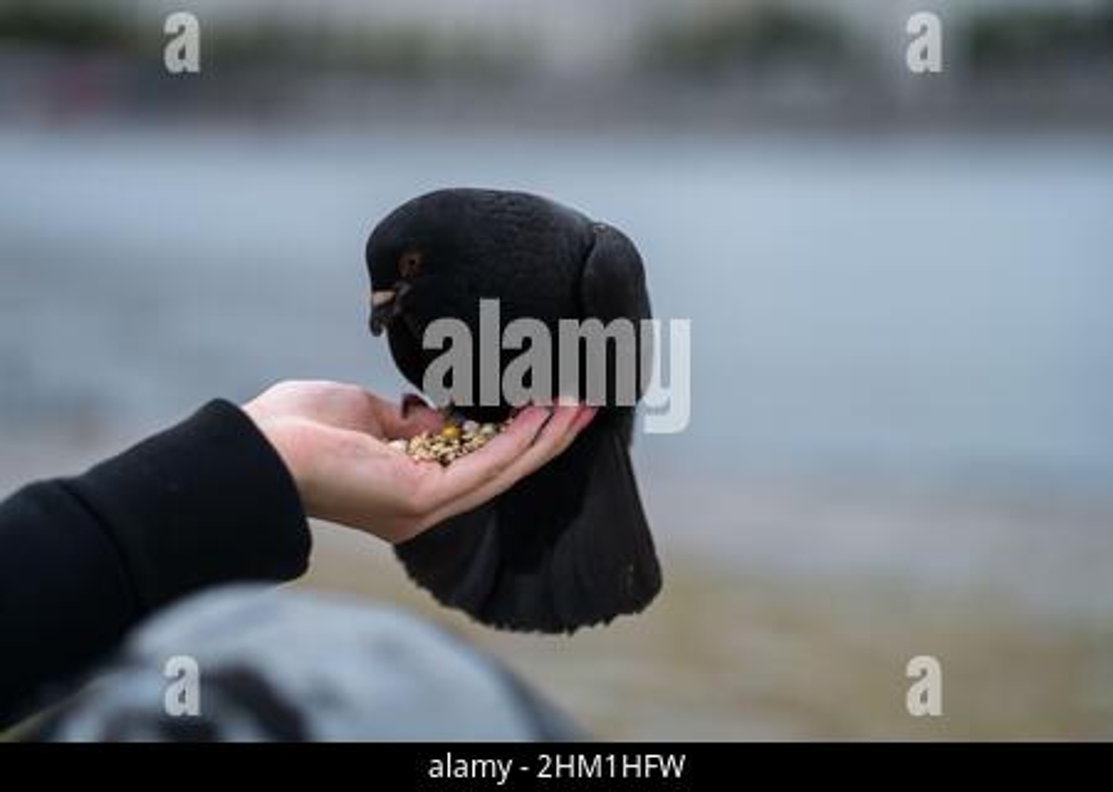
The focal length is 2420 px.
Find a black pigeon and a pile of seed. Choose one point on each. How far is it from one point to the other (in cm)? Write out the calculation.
Black pigeon: at (579, 491), depth ≈ 123.6 cm
Pile of seed: at (448, 441), depth ≈ 114.5 cm
Difference in the image plane ≈ 6.8 cm
Depth difference = 123.6 - 114.5 = 9.1 cm
Total distance = √(difference in the image plane² + depth difference²) = √(6.8² + 9.1²) = 11.4 cm
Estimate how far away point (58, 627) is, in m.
0.961
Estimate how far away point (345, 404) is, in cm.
112.5
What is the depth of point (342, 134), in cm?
149.8
